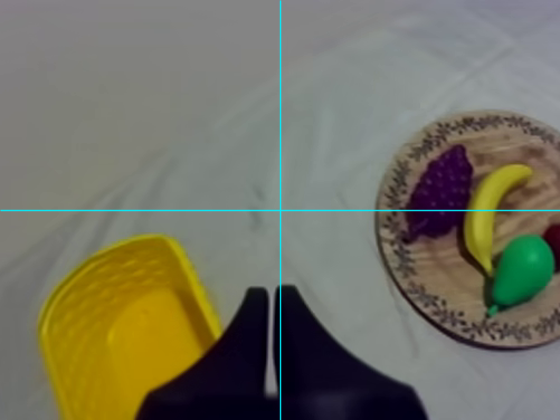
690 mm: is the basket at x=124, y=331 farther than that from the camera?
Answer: No
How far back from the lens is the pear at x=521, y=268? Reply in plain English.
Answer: The pear at x=521, y=268 sits 397 mm from the camera.
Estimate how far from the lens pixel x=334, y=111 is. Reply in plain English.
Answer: In camera coordinates, pixel x=334, y=111 has a depth of 627 mm.
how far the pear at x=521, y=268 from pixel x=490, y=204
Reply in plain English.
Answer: The estimated distance from pixel x=490, y=204 to the pear at x=521, y=268 is 92 mm.
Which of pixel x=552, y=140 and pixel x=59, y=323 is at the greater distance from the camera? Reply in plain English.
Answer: Between pixel x=552, y=140 and pixel x=59, y=323, the greater distance from the camera belongs to pixel x=552, y=140.
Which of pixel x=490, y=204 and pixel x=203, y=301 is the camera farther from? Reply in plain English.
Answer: Of pixel x=490, y=204 and pixel x=203, y=301, the more distant from the viewpoint is pixel x=490, y=204.
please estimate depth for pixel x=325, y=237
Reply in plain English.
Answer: In this image, the depth of pixel x=325, y=237 is roughly 529 mm.
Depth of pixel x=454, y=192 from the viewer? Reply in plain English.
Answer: In camera coordinates, pixel x=454, y=192 has a depth of 467 mm.
